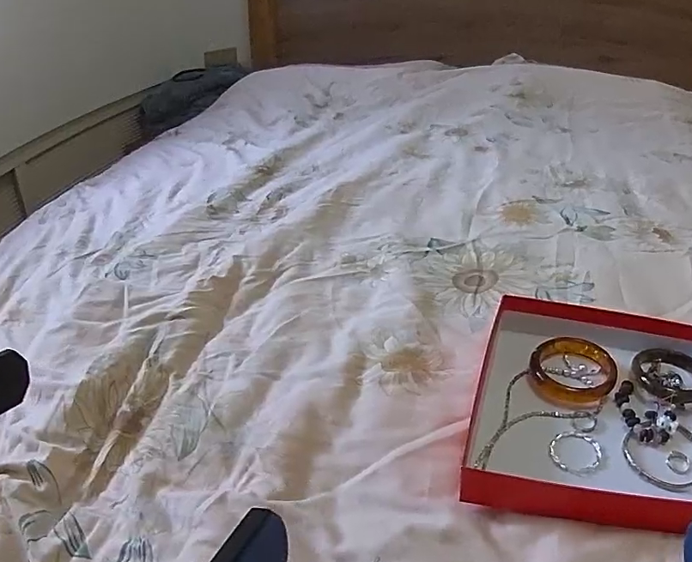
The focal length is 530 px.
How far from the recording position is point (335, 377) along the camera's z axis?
0.460m

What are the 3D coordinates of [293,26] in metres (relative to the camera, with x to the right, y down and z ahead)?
(-0.269, -1.038, 1.994)

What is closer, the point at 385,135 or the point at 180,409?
the point at 180,409

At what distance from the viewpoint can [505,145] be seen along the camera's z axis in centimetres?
102.2

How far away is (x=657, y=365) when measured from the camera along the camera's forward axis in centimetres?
40.5

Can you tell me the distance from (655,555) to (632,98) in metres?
1.425

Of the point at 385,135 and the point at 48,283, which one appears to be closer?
the point at 48,283

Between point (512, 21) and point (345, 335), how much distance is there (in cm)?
166.5

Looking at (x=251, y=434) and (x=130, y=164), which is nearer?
(x=251, y=434)

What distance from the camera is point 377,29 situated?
1.893 meters

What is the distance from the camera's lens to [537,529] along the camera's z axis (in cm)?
29.7

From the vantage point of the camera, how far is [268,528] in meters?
0.099

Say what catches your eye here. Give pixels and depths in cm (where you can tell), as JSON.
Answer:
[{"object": "wooden headboard", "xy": [490, 15], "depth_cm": 172.9}, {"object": "dark bangle", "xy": [672, 377]}, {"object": "red tray", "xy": [594, 512], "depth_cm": 28.4}, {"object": "amber bangle", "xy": [573, 371]}]

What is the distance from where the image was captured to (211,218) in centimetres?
80.3

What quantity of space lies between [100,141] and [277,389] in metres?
1.872

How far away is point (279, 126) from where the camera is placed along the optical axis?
135.1 cm

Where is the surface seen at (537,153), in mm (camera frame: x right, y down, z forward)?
(366, -264, 987)

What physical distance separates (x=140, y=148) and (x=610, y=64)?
1.590m
